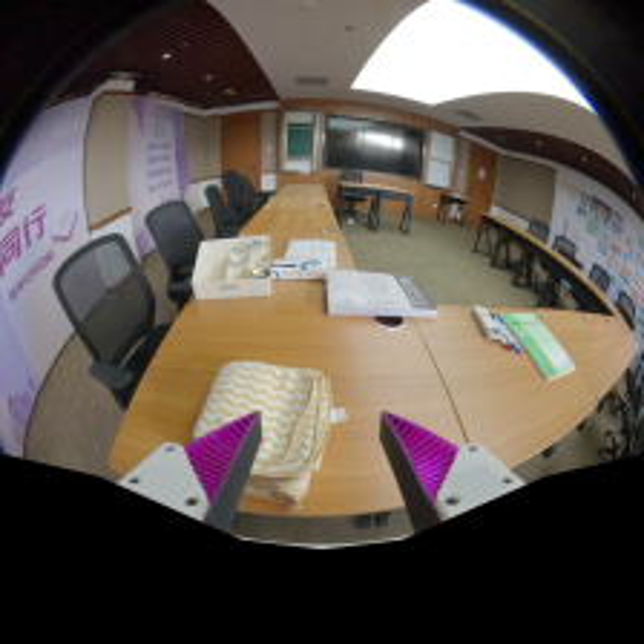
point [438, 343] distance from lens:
529 millimetres
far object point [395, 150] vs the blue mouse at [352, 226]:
Not visible
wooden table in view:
True
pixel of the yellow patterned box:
Can't see any yellow patterned box
